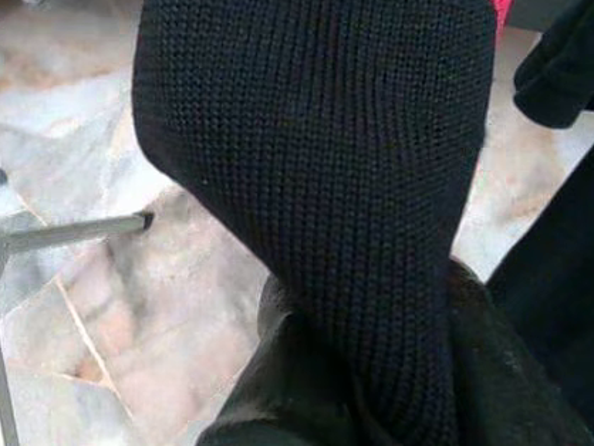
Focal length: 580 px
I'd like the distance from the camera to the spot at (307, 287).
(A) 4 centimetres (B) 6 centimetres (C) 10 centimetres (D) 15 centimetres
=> (B) 6 centimetres
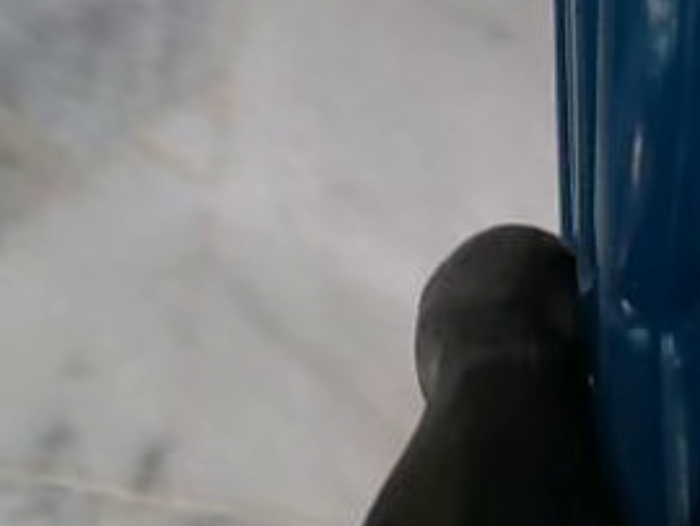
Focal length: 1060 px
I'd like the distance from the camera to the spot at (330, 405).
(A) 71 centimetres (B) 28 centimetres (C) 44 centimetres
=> (A) 71 centimetres
